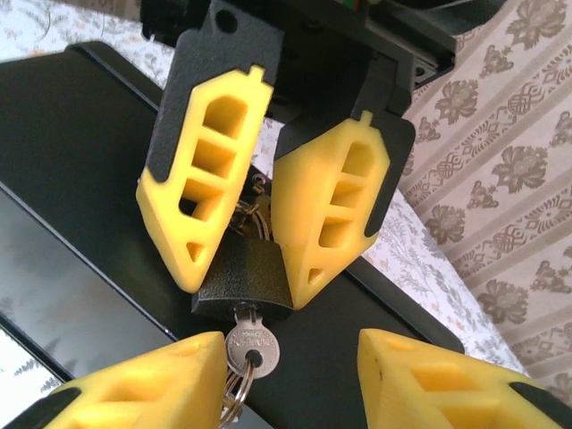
The spot at (527, 244) is how far from the camera? Use cm. Number only.
48.2

Estimate the camera's range to the spot at (109, 141). Use cm. Number only.
13.6

Along the viewing direction, how far away is the spot at (183, 365)? Use cm. Number only.
7.2

Which of the spot at (369, 153) and the spot at (125, 130) is at the greater distance from the camera?
spot at (125, 130)

What distance separates the spot at (109, 141) from the spot at (96, 180)? Use cm. Number only.
2.1

How far back from the lens is the spot at (96, 180)? Use cm. Number only.
12.3

So how far is the spot at (369, 153) from the spot at (183, 365)? Use cm. Number only.
7.8

What is the true 3D distance from the spot at (527, 244) to the spot at (164, 258)? Use cm. Number only.
53.1

